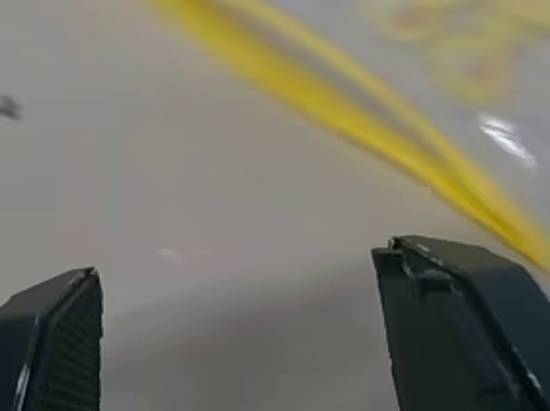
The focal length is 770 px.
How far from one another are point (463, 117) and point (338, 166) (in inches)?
1.43

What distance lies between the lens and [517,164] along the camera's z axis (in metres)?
0.19

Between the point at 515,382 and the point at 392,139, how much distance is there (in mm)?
124

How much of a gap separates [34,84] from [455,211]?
3.96 inches

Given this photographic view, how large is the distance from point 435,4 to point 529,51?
0.088 feet

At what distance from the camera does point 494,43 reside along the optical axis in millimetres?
209

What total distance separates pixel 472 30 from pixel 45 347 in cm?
16.8

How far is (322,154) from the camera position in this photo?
0.593ft

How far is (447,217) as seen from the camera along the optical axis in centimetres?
17.7

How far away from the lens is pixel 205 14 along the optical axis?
0.20 m

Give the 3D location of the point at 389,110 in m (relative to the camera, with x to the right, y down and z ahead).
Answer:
(0.027, -0.023, 0.191)

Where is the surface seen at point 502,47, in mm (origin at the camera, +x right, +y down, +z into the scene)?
(58, -41, 209)

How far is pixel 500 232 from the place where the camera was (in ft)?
0.58

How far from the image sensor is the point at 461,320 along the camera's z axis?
0.07m

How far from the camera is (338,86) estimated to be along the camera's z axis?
193 mm

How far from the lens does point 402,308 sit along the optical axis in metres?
0.09

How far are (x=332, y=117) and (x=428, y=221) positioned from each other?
0.111ft

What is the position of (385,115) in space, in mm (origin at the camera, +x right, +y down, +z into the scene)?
(26, -22, 191)
